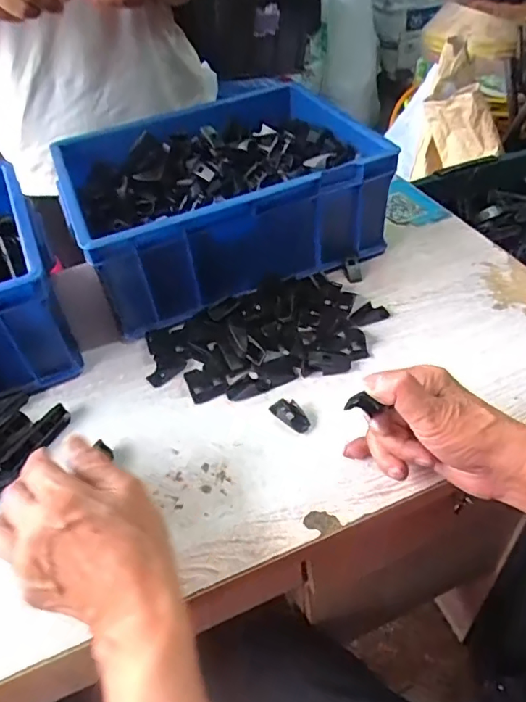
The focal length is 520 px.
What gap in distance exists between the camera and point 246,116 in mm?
696

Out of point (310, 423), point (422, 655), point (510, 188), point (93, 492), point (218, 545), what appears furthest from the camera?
point (422, 655)

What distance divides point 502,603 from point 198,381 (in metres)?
0.542

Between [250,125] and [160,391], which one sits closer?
[160,391]

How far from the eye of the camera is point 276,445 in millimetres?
451

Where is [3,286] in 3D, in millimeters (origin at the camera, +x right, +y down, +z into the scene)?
(-218, -54, 439)

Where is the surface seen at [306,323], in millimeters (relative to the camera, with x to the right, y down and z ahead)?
(45, -29, 533)

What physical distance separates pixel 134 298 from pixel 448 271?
1.150 feet

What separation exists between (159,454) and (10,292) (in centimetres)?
18.7

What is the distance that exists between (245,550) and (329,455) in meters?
0.103

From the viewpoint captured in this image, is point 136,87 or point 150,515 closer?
point 150,515

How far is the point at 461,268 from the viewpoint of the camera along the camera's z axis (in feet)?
1.941

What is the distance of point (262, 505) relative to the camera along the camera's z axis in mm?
412

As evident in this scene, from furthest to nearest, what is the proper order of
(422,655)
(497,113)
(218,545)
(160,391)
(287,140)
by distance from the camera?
1. (497,113)
2. (422,655)
3. (287,140)
4. (160,391)
5. (218,545)

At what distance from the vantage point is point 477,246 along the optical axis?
24.12 inches

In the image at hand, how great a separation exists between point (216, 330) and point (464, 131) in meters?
1.284

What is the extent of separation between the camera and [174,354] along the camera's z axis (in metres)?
0.542

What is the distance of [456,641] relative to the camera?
0.975 meters

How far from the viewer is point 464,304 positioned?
1.814ft

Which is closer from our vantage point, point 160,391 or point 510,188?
point 160,391

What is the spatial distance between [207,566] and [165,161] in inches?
19.26

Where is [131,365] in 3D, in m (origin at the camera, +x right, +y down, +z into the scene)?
(-0.136, 0.015, 0.538)

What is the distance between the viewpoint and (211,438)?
0.463m
